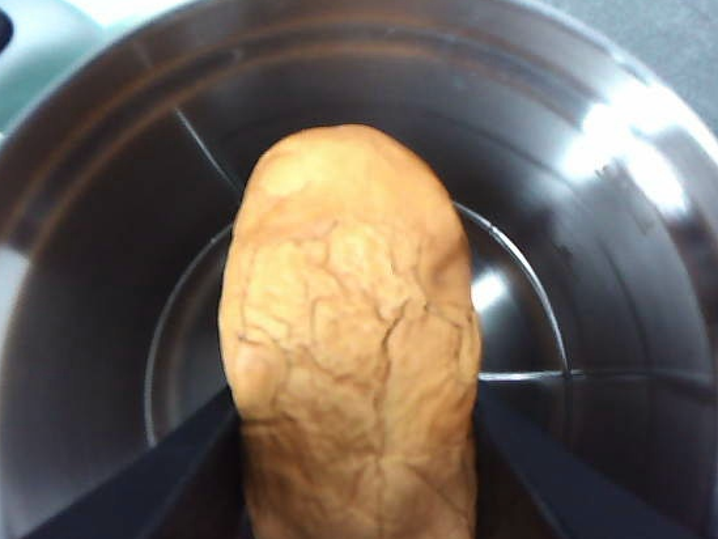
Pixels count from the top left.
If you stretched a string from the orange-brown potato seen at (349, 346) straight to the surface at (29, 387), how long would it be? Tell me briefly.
Straight line: 72mm.
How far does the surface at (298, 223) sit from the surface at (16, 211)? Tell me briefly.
Somewhere around 58mm.
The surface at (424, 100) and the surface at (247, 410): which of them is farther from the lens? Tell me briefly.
the surface at (424, 100)
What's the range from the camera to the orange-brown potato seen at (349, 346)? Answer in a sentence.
I'd say 98mm.
